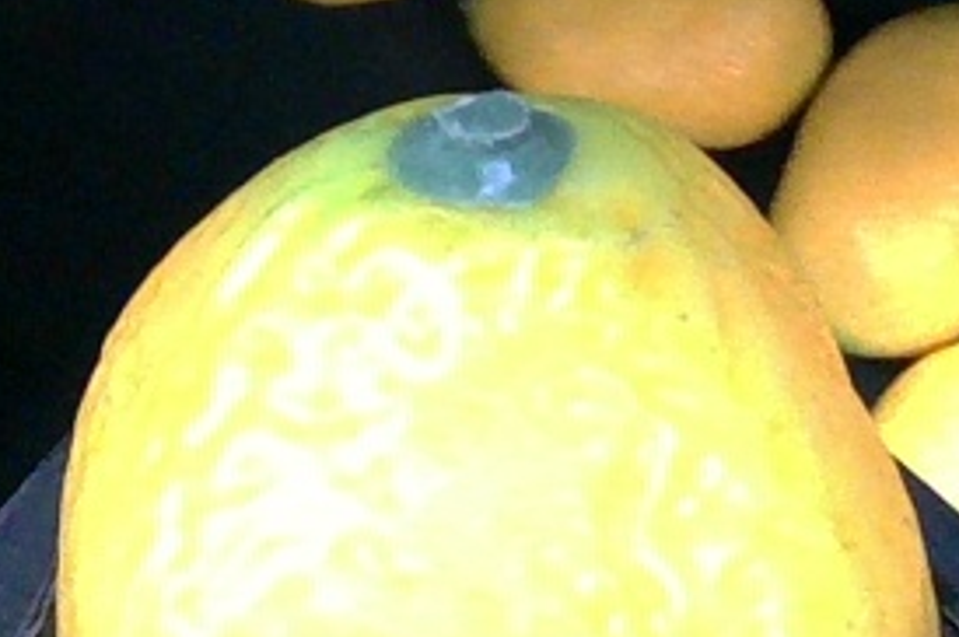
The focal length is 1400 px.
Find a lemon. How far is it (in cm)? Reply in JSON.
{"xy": [495, 533], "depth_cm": 6.6}
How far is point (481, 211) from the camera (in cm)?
7.3
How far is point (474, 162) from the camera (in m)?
0.076
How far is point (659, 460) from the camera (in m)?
0.068
